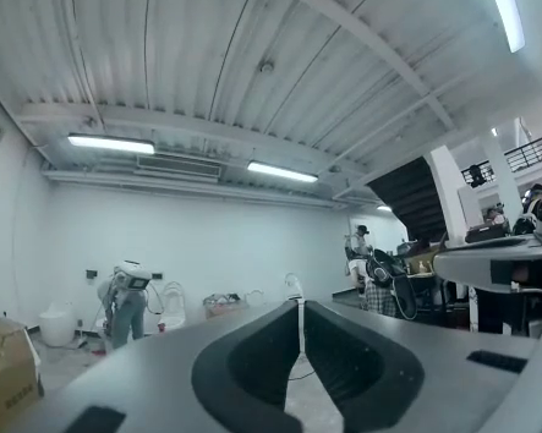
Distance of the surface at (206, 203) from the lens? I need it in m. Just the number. 3.536
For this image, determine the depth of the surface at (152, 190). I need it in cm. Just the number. 309.3
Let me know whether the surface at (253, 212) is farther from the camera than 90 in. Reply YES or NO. YES
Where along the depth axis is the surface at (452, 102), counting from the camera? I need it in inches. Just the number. 58.2
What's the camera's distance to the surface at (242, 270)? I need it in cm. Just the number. 349.5
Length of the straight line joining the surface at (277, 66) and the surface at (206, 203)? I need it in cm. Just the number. 268.6
